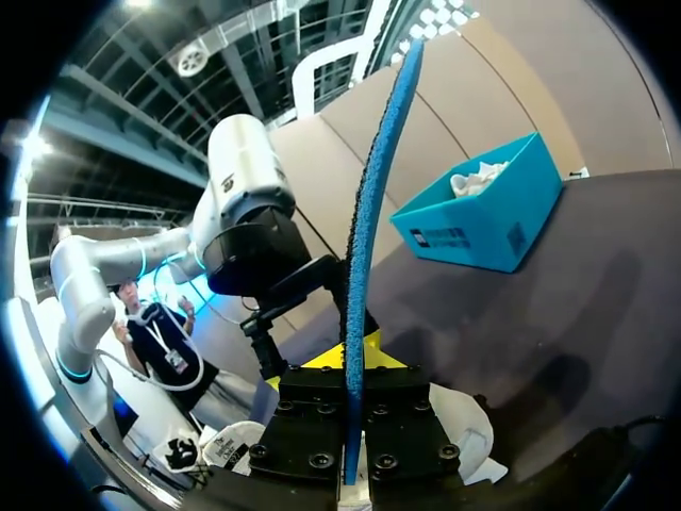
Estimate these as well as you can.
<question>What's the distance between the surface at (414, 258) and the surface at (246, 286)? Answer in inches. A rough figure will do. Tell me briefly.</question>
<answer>A string stretched from the surface at (414, 258) to the surface at (246, 286) would measure 22 in.</answer>
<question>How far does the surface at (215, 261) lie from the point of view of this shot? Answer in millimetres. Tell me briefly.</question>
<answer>The distance from the camera to the surface at (215, 261) is 137 mm.</answer>
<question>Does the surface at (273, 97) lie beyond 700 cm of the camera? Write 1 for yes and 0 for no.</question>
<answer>0</answer>
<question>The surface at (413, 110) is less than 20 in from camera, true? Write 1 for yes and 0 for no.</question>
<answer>0</answer>
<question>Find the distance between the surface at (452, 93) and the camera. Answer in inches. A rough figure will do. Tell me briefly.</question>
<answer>Along the camera's viewing axis, the surface at (452, 93) is 53 in out.</answer>
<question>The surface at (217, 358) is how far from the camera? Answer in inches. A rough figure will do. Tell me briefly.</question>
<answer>The surface at (217, 358) appears at a camera distance of 59 in.</answer>
